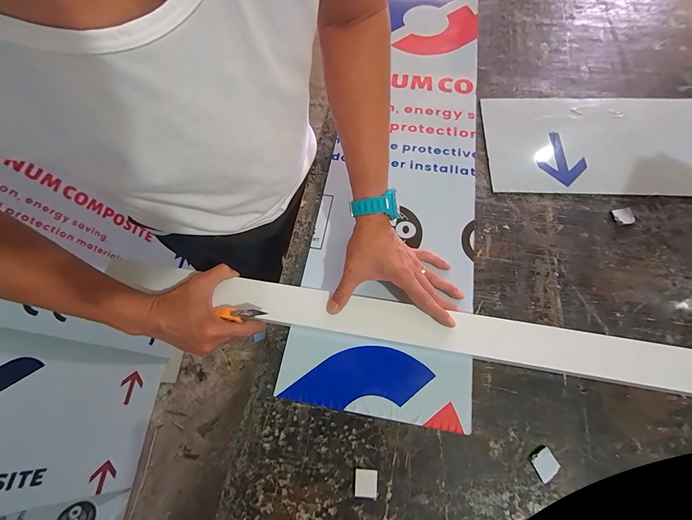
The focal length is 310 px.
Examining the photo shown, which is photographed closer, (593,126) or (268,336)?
(268,336)

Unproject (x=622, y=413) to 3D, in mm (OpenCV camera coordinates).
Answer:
(334, 185, 372)

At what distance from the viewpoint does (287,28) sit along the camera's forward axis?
241mm

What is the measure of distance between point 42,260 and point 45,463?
934 mm

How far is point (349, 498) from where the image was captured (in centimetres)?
35.0

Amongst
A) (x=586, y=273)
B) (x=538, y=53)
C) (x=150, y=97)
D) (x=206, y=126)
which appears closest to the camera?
(x=150, y=97)

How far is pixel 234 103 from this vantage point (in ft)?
0.81

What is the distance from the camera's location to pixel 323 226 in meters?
0.49

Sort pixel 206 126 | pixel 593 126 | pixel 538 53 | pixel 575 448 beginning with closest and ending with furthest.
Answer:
pixel 206 126 < pixel 575 448 < pixel 593 126 < pixel 538 53

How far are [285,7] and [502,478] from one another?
0.50 m

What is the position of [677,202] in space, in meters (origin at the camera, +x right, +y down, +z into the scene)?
(0.516, -0.089, 0.478)

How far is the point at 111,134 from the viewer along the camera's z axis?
0.21 m

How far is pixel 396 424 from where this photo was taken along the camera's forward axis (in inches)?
14.88

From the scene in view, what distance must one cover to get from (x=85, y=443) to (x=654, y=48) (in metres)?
1.77

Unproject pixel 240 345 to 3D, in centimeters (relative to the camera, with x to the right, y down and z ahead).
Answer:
(-42.3, 34.4, 123.7)

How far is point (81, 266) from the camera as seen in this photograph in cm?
35.4

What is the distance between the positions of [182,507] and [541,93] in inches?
60.75

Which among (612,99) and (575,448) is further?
(612,99)

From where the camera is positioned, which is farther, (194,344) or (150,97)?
(194,344)

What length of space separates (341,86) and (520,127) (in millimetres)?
381

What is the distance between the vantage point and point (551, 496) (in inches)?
13.41

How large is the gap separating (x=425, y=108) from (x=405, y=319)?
1.337ft

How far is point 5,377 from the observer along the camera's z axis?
78.7 cm
